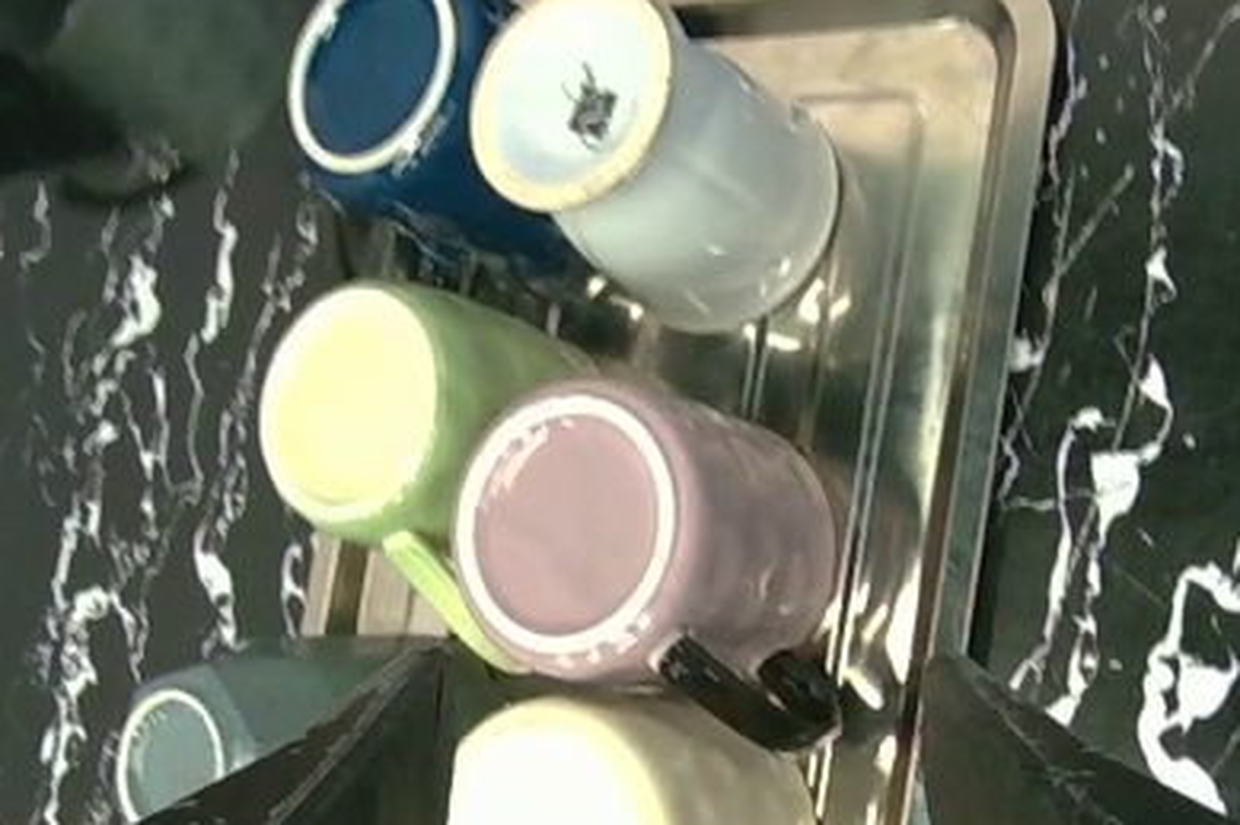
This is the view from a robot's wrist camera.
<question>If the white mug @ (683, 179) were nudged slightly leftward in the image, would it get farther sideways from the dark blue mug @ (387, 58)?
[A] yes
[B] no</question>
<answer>B</answer>
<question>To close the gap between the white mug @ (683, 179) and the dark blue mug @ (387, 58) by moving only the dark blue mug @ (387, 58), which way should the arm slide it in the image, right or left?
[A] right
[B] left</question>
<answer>A</answer>
